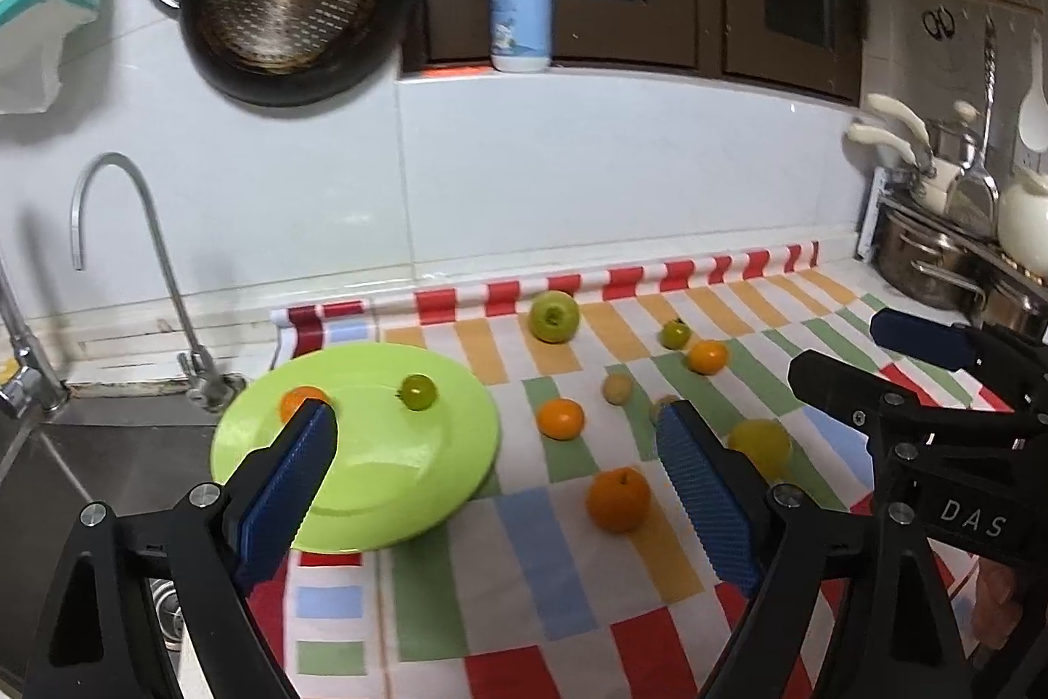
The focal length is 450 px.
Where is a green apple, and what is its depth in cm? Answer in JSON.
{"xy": [553, 317], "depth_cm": 41.5}
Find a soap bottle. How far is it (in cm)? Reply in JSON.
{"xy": [520, 1], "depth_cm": 36.0}
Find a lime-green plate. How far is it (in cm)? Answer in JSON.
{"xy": [370, 488], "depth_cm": 27.0}
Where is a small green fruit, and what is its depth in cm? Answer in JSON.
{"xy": [419, 391], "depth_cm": 33.5}
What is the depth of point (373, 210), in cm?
42.1
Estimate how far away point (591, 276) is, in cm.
47.4
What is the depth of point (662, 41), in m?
0.460
